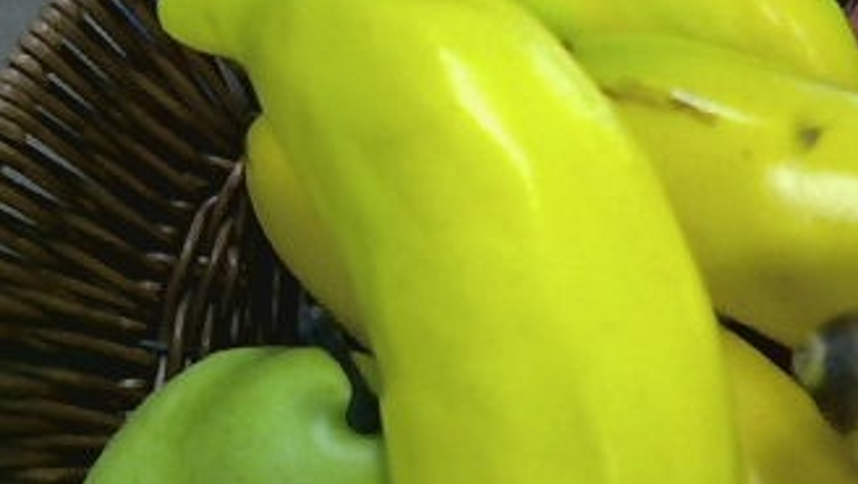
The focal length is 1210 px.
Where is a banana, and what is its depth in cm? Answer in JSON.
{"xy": [822, 202], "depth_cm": 13.8}
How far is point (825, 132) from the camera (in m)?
0.14
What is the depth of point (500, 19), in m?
0.13
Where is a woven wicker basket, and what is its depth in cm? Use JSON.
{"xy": [98, 255], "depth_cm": 22.4}
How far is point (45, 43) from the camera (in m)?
0.22
